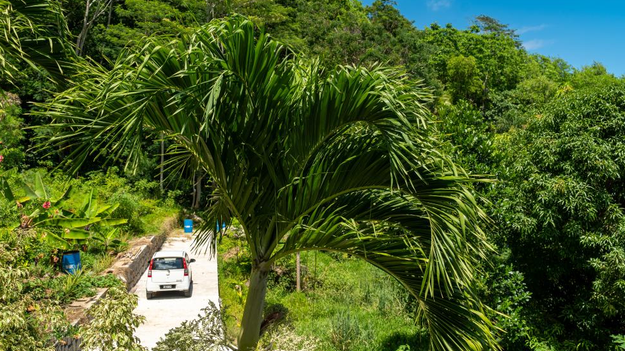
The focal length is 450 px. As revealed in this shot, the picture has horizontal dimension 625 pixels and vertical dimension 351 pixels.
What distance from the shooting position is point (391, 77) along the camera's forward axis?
3788 millimetres

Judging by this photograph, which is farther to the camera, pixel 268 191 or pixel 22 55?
pixel 268 191

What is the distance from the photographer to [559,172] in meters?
7.23

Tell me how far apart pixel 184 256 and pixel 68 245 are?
2.74m

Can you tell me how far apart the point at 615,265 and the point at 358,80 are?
5.22 m

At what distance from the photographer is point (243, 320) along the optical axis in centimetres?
459

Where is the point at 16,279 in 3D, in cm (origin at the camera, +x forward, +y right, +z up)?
(398, -265, -94)

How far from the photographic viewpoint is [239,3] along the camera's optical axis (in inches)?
800

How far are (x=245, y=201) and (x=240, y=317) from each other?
6.38 m

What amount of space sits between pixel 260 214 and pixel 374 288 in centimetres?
873

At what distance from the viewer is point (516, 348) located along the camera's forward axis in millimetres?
7577

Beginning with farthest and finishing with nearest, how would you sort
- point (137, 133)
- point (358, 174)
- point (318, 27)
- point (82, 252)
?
point (318, 27) > point (82, 252) > point (358, 174) > point (137, 133)

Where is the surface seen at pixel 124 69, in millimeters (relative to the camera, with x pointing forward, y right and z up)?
(3393, -1430, 811)

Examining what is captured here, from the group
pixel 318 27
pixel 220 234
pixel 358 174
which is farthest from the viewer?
pixel 318 27

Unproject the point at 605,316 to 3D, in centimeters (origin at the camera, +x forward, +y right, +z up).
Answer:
(697, 455, -220)

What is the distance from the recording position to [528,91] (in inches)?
1509

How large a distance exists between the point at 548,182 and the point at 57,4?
22.4ft

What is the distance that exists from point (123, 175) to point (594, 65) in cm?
5818

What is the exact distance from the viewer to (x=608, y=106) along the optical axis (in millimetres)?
7270

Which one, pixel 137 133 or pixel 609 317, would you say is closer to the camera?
pixel 137 133

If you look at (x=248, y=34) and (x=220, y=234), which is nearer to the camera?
(x=248, y=34)

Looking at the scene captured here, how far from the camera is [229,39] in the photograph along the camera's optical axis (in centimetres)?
342

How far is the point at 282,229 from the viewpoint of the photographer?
4266 mm
